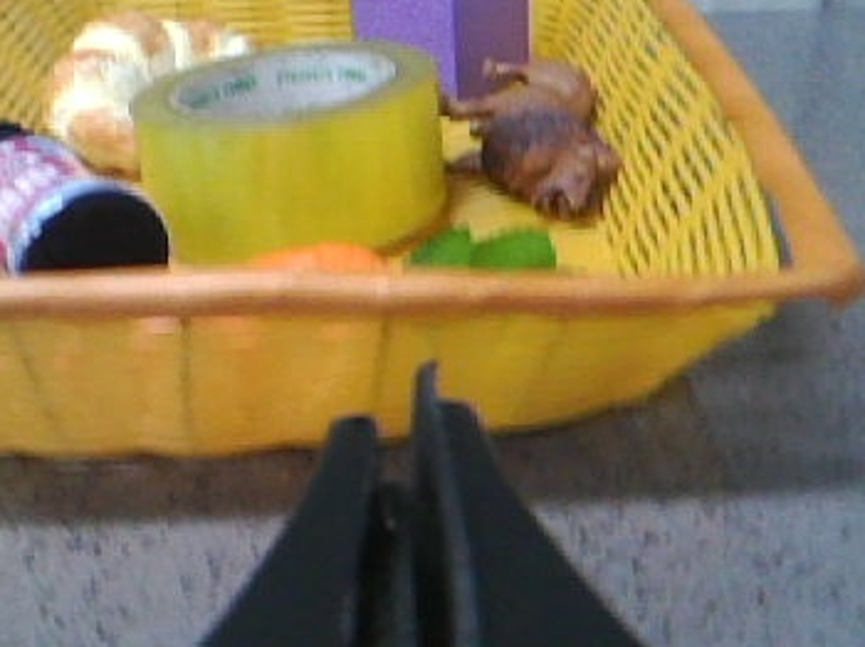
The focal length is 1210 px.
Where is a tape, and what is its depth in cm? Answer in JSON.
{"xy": [287, 141], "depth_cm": 39.2}
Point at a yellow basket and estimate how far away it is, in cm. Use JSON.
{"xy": [216, 361], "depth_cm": 27.9}
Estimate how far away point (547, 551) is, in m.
0.086
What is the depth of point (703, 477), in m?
0.303
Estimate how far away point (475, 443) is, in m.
0.103
